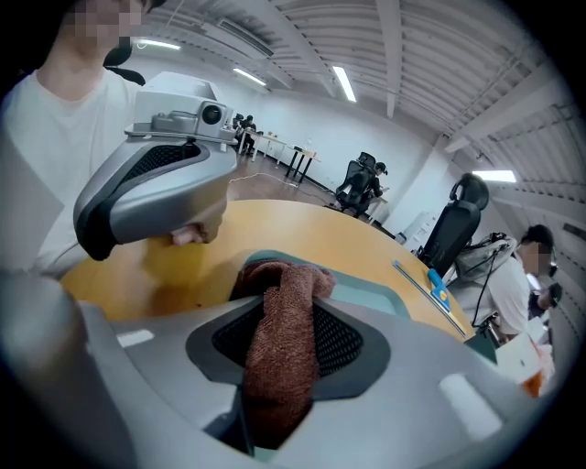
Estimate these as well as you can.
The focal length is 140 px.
**Question:** Of the point at (x=275, y=115) and the point at (x=338, y=114), which is a longer way from the camera?
1) the point at (x=338, y=114) 2) the point at (x=275, y=115)
**Answer:** 2) the point at (x=275, y=115)

**Question:** How far does the camera sit from the point at (x=254, y=159)?
1) 182 centimeters 2) 364 centimeters 3) 91 centimeters 4) 725 centimeters
**Answer:** 2) 364 centimeters

**Question:** Need depth of the point at (x=394, y=163) from the camera.
1) 512 centimeters 2) 276 centimeters 3) 149 centimeters
**Answer:** 2) 276 centimeters

**Question:** From the viewpoint of this shot, is the point at (x=329, y=174) under 200 centimeters away?
1) No 2) Yes
**Answer:** 1) No

**Question:** How far back from the lens is the point at (x=312, y=192)?
1) 1391 centimeters 2) 669 centimeters 3) 322 centimeters 4) 155 centimeters
**Answer:** 3) 322 centimeters

